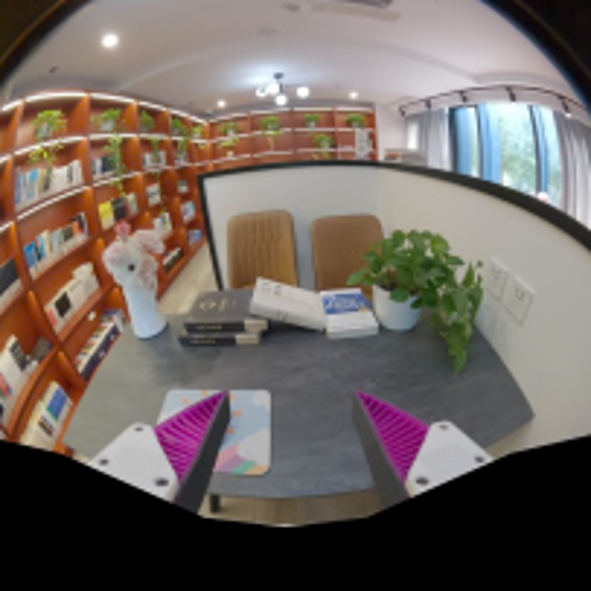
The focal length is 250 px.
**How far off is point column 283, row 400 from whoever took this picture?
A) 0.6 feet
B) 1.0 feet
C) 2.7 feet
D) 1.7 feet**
D)

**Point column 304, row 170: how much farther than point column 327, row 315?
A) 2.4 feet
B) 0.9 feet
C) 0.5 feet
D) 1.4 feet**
A)

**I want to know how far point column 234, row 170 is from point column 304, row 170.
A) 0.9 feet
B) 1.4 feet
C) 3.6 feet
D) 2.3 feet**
B)

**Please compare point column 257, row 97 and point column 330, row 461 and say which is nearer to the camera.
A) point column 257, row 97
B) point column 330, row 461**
B)

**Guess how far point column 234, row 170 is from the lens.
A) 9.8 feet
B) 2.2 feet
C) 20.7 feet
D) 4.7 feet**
D)

